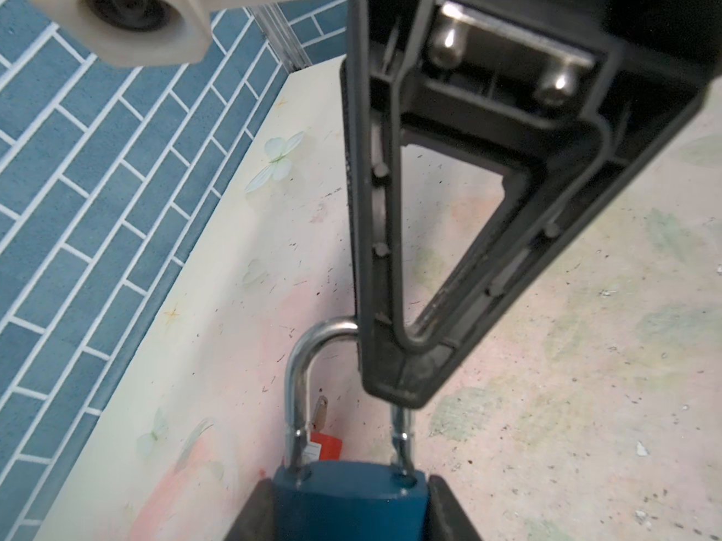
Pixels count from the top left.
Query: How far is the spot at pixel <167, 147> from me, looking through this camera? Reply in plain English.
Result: The distance between the lens and the spot at pixel <167, 147> is 53.2 cm.
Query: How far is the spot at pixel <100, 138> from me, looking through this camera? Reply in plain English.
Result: The distance between the lens and the spot at pixel <100, 138> is 45.9 cm.
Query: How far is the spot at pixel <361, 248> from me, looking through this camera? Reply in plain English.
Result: The distance between the lens and the spot at pixel <361, 248> is 7.6 cm.
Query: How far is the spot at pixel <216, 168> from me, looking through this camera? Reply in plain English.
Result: The distance between the lens and the spot at pixel <216, 168> is 60.1 cm.
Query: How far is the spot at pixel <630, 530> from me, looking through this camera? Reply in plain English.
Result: The distance between the lens and the spot at pixel <630, 530> is 18.9 cm.
